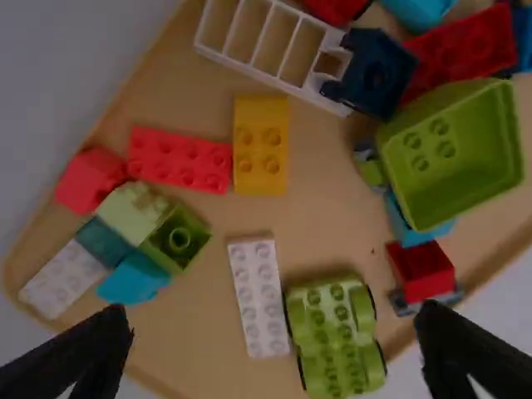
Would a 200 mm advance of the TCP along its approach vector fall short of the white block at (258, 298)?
No
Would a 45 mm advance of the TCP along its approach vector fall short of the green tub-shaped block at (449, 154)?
Yes
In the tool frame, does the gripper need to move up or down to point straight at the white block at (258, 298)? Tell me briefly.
The gripper should go down.
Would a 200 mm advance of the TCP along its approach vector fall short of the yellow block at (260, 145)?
No
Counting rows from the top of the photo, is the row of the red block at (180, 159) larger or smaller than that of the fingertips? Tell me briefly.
The row number is smaller for the red block at (180, 159).
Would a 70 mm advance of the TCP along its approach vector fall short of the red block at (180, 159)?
Yes
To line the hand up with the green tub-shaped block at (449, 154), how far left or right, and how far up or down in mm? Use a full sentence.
Move 96 mm right and 19 mm up to align with the green tub-shaped block at (449, 154).
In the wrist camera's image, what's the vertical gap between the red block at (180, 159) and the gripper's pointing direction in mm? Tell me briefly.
Just 9 mm up.
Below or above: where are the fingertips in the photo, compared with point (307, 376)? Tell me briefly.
The fingertips appear above point (307, 376) in the photo.
